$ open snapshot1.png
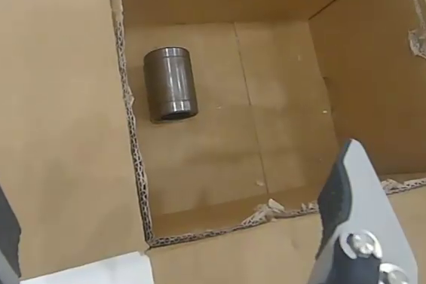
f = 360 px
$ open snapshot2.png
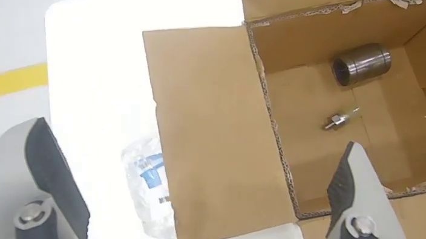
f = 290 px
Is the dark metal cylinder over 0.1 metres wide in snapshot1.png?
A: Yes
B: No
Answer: B
